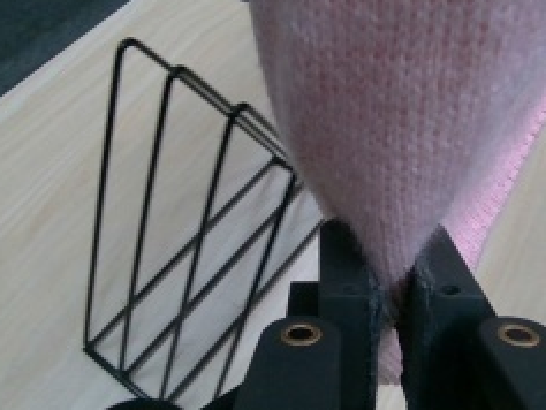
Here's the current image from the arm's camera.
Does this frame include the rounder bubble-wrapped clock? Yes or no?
no

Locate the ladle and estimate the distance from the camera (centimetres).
not in the image

Does the spot at pixel (44, 360) appear closer to the camera than the cloth @ (422, 120) in this picture? Yes or no?
no

